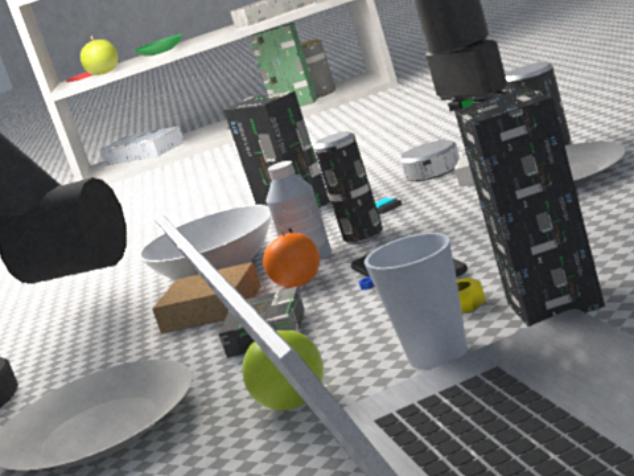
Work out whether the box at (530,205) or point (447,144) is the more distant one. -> point (447,144)
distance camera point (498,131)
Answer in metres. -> 0.882
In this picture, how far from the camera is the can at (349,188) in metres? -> 1.289
